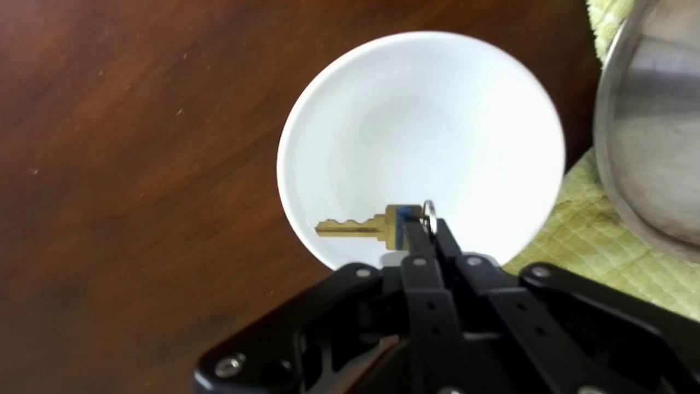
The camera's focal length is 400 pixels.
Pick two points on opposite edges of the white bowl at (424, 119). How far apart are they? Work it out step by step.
Actual size ≈ 12.7 cm
Edges: (278, 153), (563, 144)
Size in the image = √((563 - 278)² + (153 - 144)²) = 285 px
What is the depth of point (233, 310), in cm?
27.9
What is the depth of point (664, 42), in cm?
17.5
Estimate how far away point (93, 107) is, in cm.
21.8
